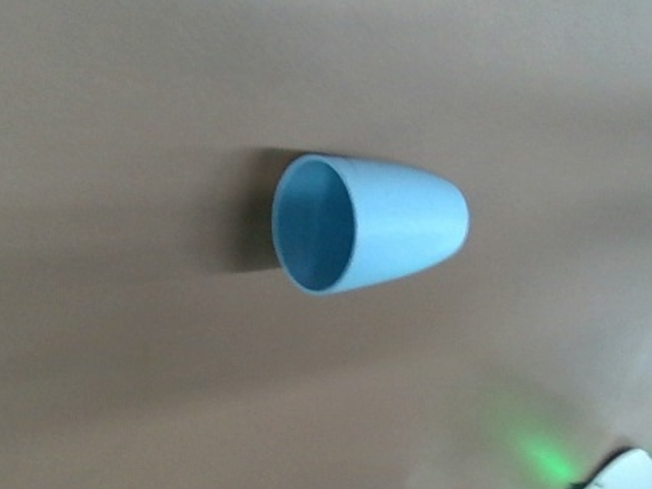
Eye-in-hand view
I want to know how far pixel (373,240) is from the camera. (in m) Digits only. 0.330
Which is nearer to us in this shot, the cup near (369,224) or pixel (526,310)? cup near (369,224)
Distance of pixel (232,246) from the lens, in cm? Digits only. 37.2
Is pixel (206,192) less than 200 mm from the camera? no
